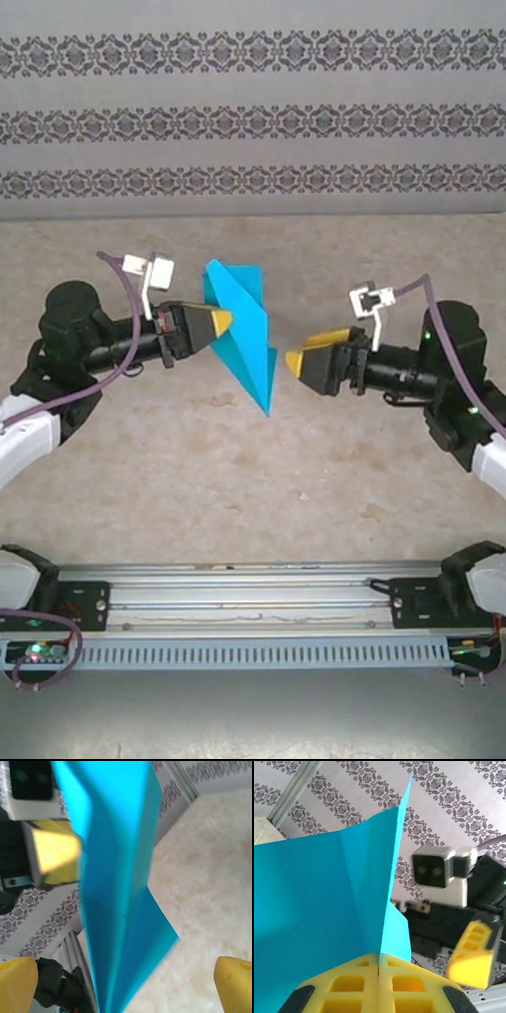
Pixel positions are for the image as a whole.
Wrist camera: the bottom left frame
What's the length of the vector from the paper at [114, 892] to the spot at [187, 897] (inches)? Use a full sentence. The direct distance between the paper at [114, 892] and the spot at [187, 897] works out to 16.5 in.
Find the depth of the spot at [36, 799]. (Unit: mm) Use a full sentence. The spot at [36, 799] lies at roughly 199 mm from the camera.
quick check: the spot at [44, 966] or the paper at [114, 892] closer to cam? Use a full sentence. In the comparison between the spot at [44, 966] and the paper at [114, 892], the closer to the camera is the paper at [114, 892].
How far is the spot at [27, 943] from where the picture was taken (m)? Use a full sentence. Along the camera's viewing axis, the spot at [27, 943] is 0.760 m out.
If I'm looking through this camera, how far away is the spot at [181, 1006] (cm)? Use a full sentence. From where the picture was taken, the spot at [181, 1006] is about 34.5 cm away.
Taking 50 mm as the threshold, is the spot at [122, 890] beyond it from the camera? Yes.
